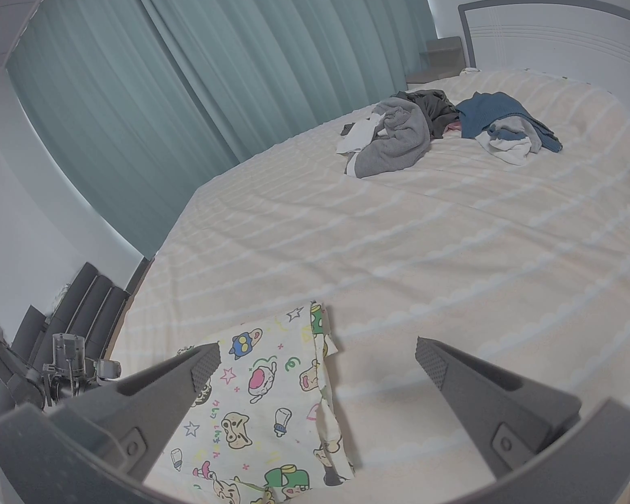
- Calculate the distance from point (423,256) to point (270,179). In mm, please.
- 637 mm
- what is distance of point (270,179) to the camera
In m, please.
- 0.759 m
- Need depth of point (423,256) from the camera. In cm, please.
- 29.5 cm
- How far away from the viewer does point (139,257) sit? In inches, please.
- 76.2 in
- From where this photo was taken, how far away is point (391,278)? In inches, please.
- 11.7 in
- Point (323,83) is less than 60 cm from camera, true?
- No
